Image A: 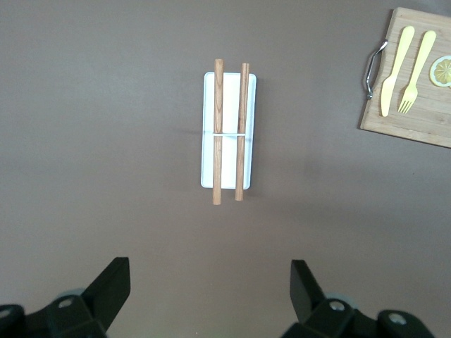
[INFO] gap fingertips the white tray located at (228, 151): 38.5 cm.
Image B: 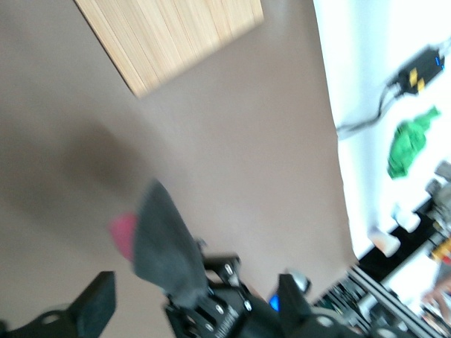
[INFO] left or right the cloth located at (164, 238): Left.
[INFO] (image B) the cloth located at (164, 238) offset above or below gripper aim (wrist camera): Up: 0.4 cm.
